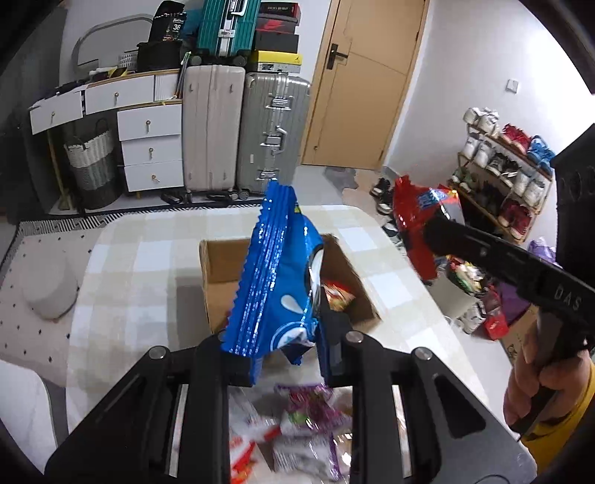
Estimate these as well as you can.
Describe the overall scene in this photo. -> A black gripper holds a shiny blue packet over an open cardboard box on a table with a pale checked cloth, with more colourful packets lying in front. Behind the table are a white dressing table with drawers, stacked suitcases and a closed light-brown door. A rack of shoes stands against the wall on the right, and a hand grips a black handle nearby.
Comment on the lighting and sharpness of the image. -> The room is brightly and evenly lit, and most of the scene looks reasonably sharp.
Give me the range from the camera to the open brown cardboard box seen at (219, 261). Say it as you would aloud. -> Fourteen inches.
